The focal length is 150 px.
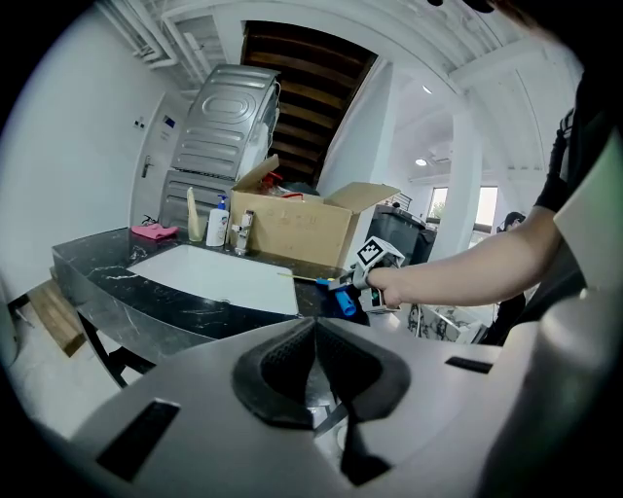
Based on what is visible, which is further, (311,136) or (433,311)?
(311,136)

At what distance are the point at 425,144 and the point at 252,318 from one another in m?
6.908

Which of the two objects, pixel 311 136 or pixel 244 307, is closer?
pixel 244 307

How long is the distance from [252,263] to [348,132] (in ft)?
6.071

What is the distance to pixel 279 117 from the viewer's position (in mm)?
1492

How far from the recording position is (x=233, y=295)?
28.7cm

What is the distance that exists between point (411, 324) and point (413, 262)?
0.932 m

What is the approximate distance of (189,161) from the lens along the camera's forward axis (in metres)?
0.664

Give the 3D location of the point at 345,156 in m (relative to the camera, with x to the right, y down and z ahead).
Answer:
(0.373, -1.003, 1.445)

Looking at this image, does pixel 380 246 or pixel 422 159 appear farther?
pixel 422 159

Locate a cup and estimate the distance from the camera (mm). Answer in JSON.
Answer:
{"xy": [196, 231], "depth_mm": 497}

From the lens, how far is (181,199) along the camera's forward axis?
71.8 centimetres

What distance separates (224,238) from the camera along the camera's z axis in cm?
57.4

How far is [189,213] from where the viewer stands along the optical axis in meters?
0.473

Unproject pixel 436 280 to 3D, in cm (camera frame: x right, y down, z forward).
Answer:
(21.1, 5.7, 20.0)

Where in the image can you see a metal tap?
(244,231)

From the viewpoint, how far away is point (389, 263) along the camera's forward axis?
30.5 centimetres

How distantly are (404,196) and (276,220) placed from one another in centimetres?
692.9

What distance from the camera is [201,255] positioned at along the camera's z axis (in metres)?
0.424

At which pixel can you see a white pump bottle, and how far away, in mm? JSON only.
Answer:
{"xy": [215, 229], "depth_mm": 501}

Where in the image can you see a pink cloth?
[157,231]
